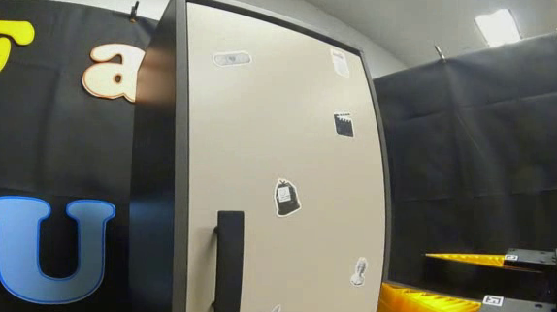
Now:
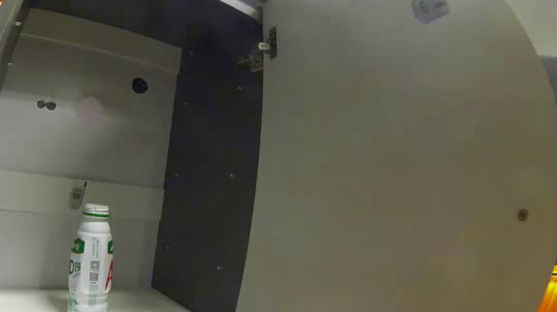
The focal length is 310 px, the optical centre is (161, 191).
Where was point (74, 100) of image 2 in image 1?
hidden
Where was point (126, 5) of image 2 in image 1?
hidden
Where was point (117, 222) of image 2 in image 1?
hidden
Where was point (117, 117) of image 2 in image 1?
hidden
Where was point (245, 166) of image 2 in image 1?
hidden
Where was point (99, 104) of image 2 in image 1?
hidden
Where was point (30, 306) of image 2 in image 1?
out of view
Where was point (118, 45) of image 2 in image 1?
hidden
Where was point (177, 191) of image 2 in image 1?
hidden
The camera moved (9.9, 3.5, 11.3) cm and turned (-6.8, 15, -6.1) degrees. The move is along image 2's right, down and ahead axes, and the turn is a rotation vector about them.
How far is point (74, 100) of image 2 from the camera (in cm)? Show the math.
Match in image 1: hidden, so can't triangulate
Depth ≈ 55.4 cm
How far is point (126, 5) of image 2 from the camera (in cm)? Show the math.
Match in image 1: hidden, so can't triangulate
Depth ≈ 45.9 cm
